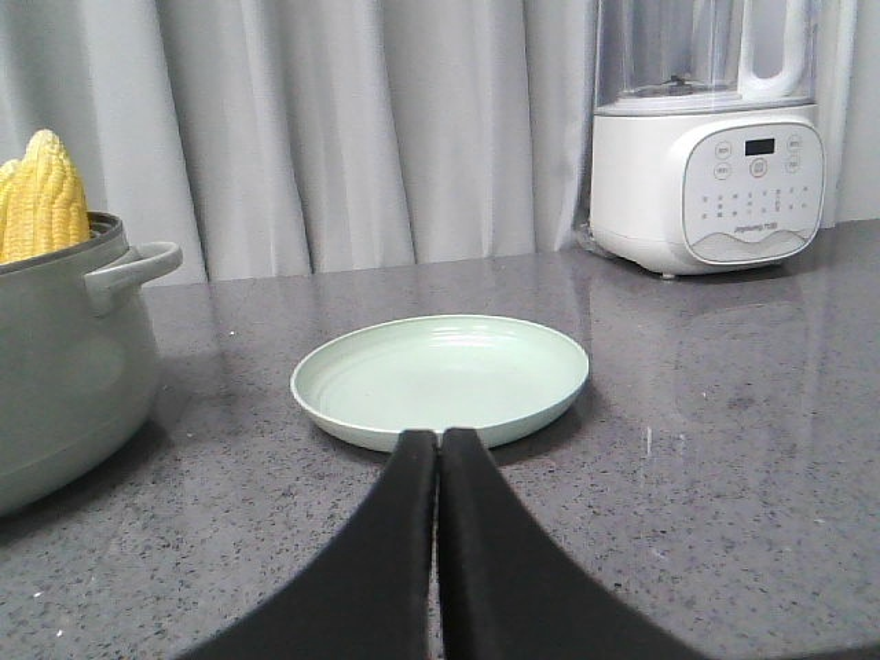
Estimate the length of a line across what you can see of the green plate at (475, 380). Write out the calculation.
Actual size ≈ 19.1 cm
Edge pixels: (292, 388), (586, 376)
Size in pixels = sqrt((586 - 292)^2 + (388 - 376)^2) = 294 px
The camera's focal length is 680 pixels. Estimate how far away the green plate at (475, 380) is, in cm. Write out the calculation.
Depth = focal length * actual size / size in pixels = 680 * 19.1 / 294 = 44.2 cm
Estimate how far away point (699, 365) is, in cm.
50.9
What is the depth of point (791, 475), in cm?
36.7
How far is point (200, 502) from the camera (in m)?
0.377
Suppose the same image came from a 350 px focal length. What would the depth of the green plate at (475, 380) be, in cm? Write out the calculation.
Depth = focal length * actual size / size in pixels = 350 * 19.1 / 294 = 22.7 cm
